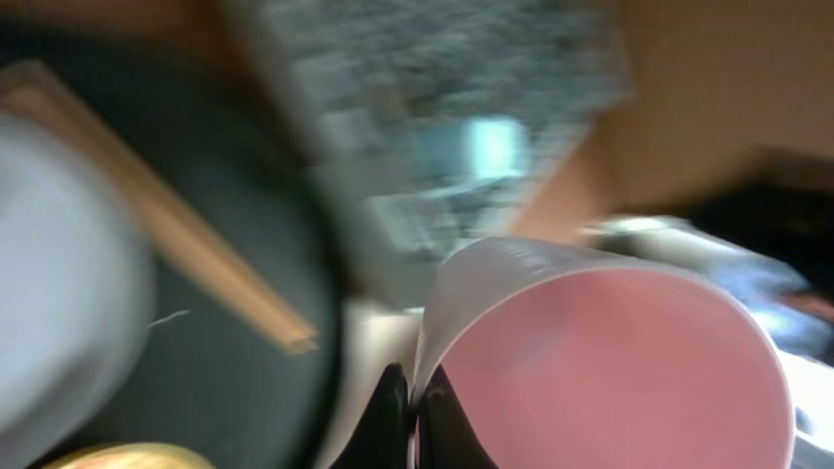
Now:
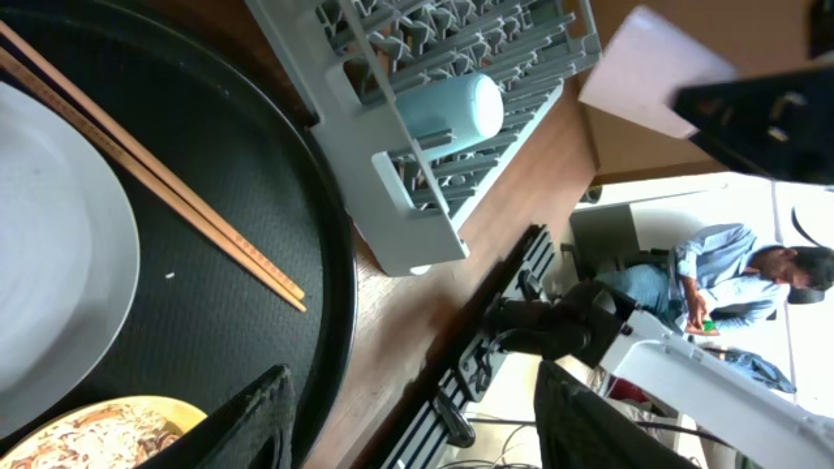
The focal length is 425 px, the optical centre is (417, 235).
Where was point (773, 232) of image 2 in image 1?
hidden
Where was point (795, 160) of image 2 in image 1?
moved
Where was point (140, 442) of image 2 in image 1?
out of view
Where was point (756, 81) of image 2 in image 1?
moved
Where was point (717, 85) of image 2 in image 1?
moved
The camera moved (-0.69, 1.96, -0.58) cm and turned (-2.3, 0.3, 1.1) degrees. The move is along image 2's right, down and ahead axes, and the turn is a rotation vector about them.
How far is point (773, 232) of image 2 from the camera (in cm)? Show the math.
Match in image 1: hidden, so can't triangulate
Depth ≈ 219.5 cm
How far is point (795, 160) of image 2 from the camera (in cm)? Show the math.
Match in image 1: it moved, so can't triangulate
Depth ≈ 25.9 cm
